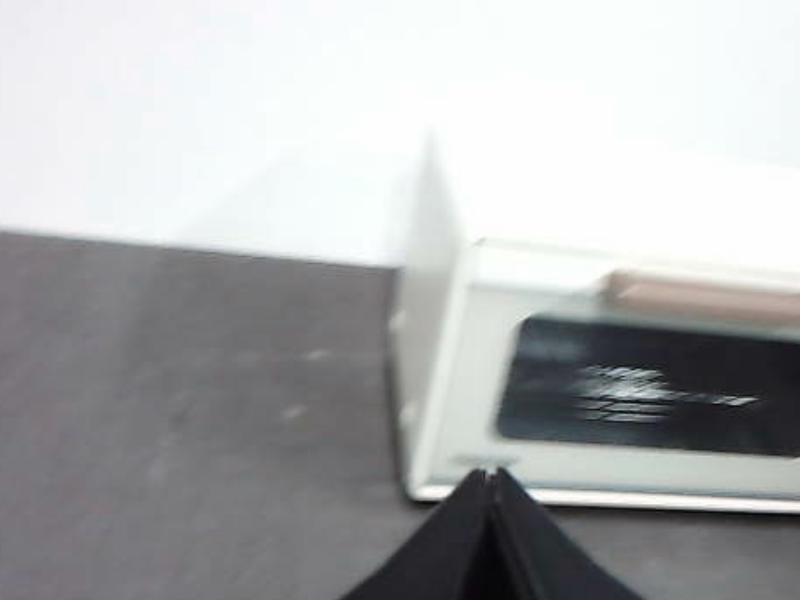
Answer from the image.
**Question:** Where along the depth axis is the oven seen at (684, 353), counting from the camera? No need to be exact.
**Answer:** Its depth is about 468 mm.

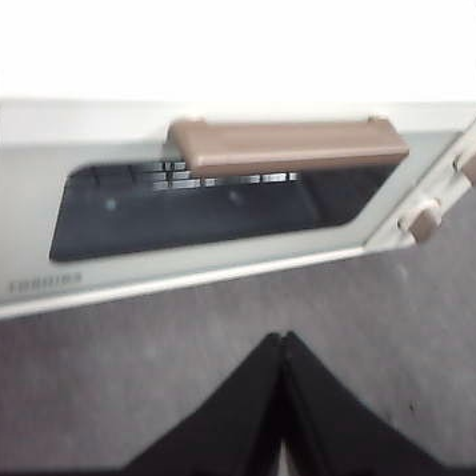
**Question:** Where along the depth axis is the oven seen at (206, 30), counting from the camera? No need to be exact.
**Answer:** Its depth is about 311 mm.

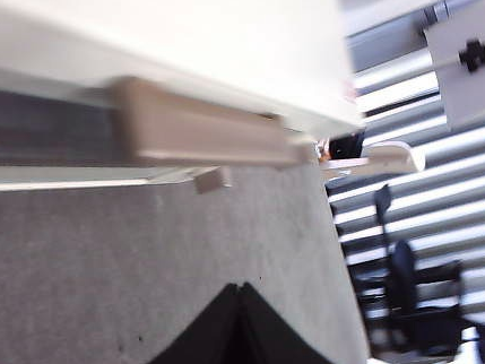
**Question:** Where along the depth axis is the oven seen at (95, 3), counting from the camera? No need to be exact.
**Answer:** Its depth is about 135 mm.

